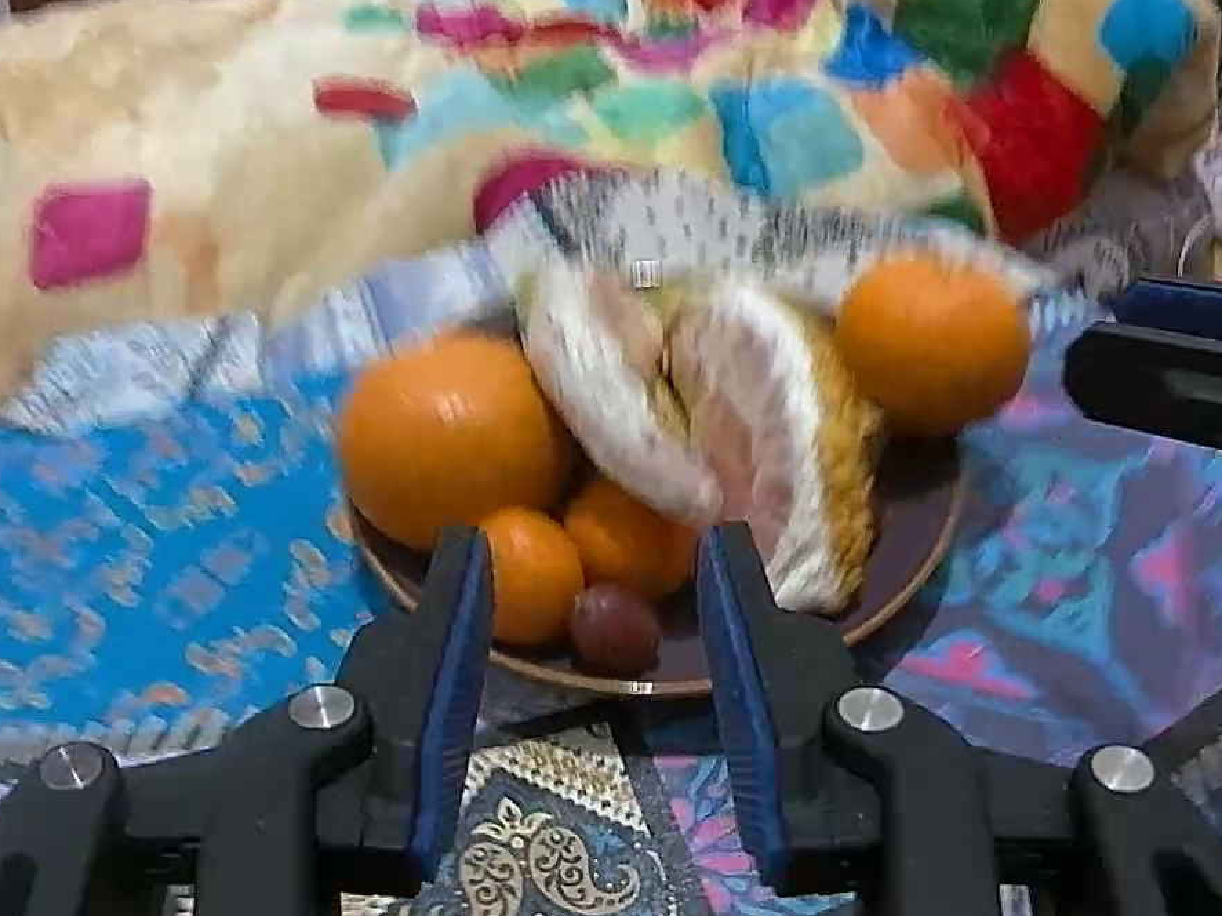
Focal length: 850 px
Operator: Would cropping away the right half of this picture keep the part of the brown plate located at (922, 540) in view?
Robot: no
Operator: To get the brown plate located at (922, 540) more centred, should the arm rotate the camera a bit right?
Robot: yes
